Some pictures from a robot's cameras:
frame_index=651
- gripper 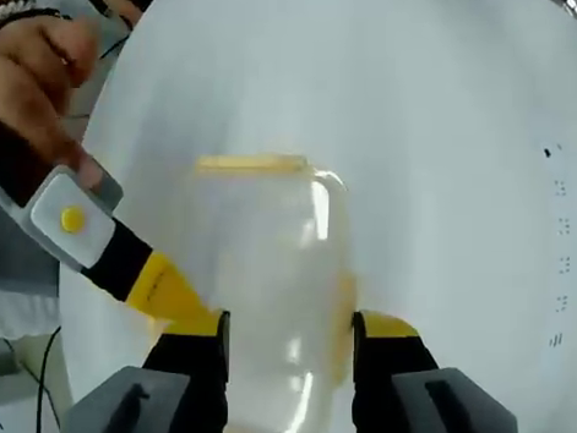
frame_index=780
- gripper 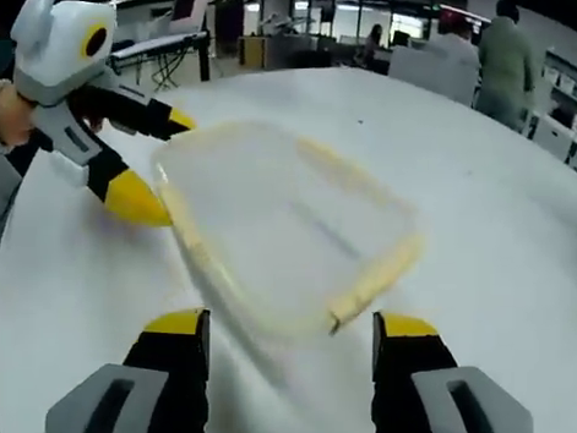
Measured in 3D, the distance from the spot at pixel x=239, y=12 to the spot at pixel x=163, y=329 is six hundred thirty-five centimetres.
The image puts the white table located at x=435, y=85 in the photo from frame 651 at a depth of twenty-one centimetres.
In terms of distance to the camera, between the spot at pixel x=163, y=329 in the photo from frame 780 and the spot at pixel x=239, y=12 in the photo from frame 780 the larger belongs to the spot at pixel x=239, y=12 in the photo from frame 780.
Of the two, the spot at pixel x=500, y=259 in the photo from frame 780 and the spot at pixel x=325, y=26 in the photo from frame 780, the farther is the spot at pixel x=325, y=26 in the photo from frame 780.
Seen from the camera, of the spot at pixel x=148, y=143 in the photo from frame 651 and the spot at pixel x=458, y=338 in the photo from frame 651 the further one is the spot at pixel x=148, y=143 in the photo from frame 651.
